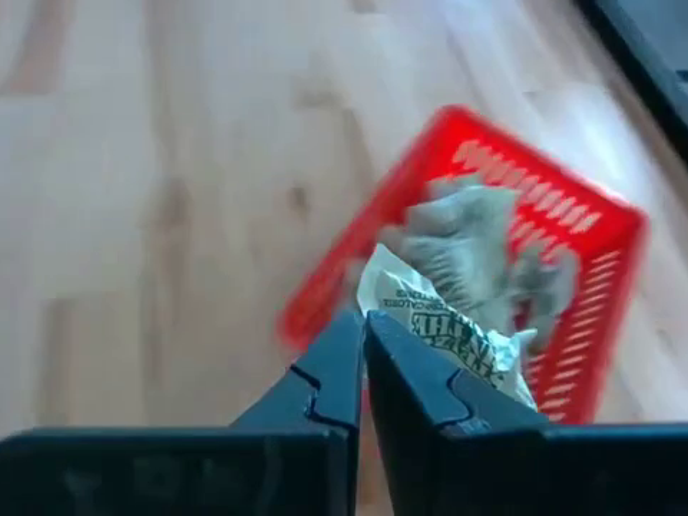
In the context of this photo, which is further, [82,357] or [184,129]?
[184,129]

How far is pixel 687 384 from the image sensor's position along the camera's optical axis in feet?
0.826

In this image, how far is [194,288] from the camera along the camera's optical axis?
224 mm

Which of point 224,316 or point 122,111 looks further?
point 122,111

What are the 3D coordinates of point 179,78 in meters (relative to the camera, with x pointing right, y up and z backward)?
(-0.103, 0.113, -0.287)

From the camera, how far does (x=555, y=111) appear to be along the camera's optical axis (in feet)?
1.116

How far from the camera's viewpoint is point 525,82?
350mm

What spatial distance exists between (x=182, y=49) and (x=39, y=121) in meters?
0.100

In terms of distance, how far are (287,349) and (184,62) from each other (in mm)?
199

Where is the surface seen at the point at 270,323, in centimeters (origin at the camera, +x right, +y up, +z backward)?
(-3.6, -3.1, -22.3)

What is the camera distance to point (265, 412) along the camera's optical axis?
0.062 metres

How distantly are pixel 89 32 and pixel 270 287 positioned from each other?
21.2 centimetres

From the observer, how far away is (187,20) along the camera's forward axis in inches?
12.34

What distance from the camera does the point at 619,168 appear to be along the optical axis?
12.73 inches

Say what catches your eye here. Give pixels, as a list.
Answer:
- sachet (406,318)

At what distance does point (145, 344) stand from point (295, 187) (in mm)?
116

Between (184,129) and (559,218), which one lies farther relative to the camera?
(184,129)

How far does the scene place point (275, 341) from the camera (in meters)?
0.220
